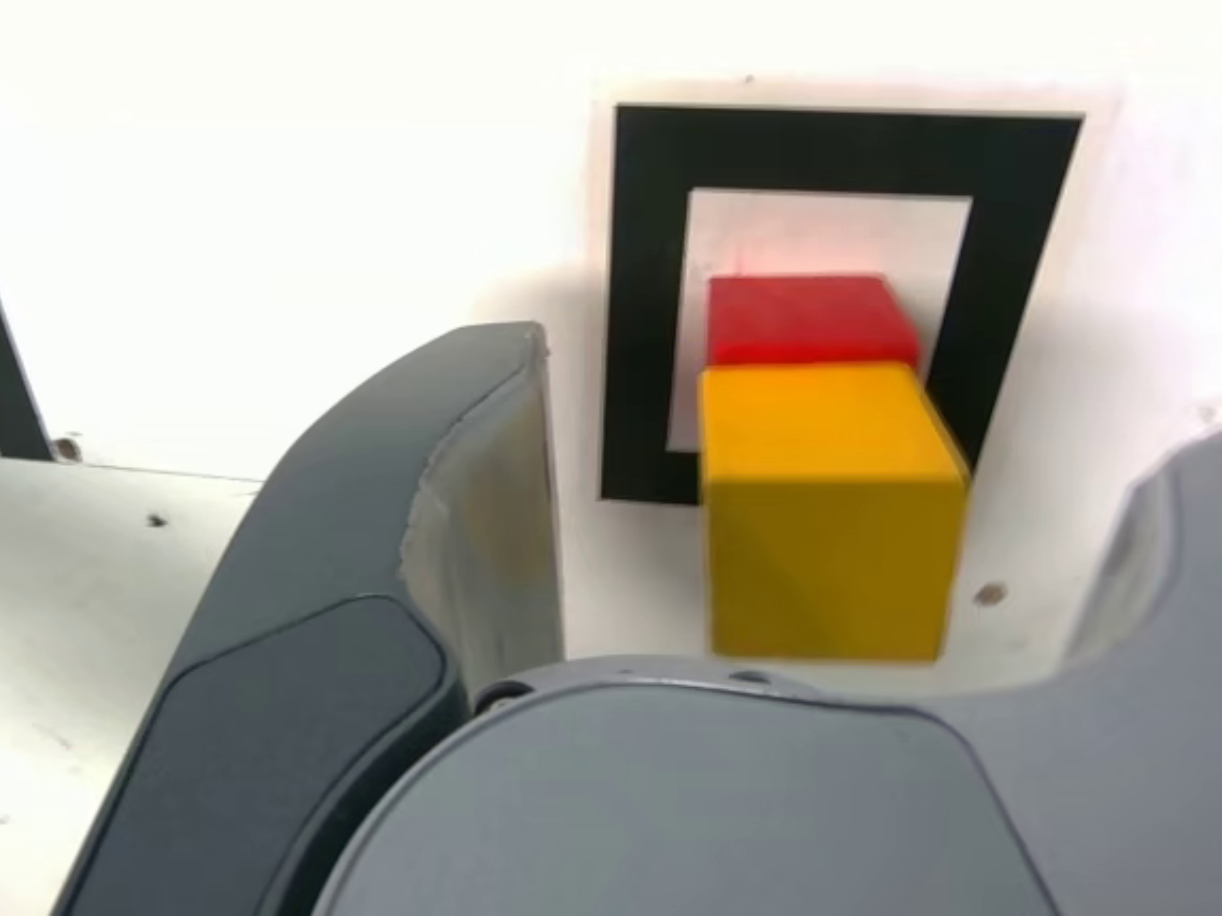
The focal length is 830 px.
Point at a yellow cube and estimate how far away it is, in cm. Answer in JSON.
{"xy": [832, 464], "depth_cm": 13.5}
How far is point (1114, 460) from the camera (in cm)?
20.8
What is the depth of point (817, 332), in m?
0.168
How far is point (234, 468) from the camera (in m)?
0.249
